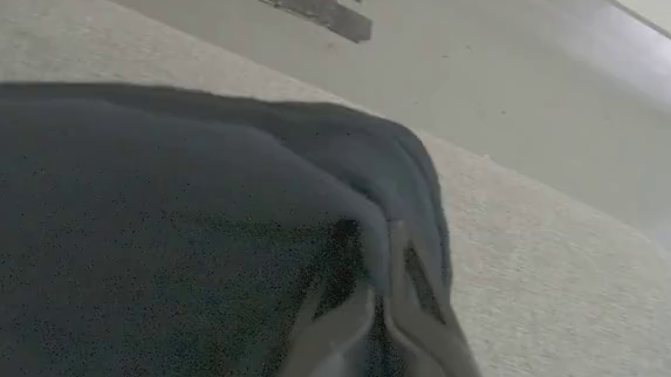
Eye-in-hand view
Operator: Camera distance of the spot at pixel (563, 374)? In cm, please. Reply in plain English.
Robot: 22.9 centimeters from the camera.
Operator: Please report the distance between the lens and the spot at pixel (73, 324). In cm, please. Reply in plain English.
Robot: I'd estimate 15.9 centimeters.
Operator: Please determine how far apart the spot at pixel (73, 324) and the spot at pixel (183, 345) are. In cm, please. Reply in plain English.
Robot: Estimated: 3.1 centimeters.
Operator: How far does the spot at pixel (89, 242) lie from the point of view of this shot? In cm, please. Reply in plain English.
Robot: 15.9 centimeters or so.
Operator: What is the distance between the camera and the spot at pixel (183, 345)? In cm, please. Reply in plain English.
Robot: It's roughly 15.8 centimeters from the lens.
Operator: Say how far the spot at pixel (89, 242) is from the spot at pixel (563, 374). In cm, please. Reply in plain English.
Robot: It's about 18.2 centimeters.
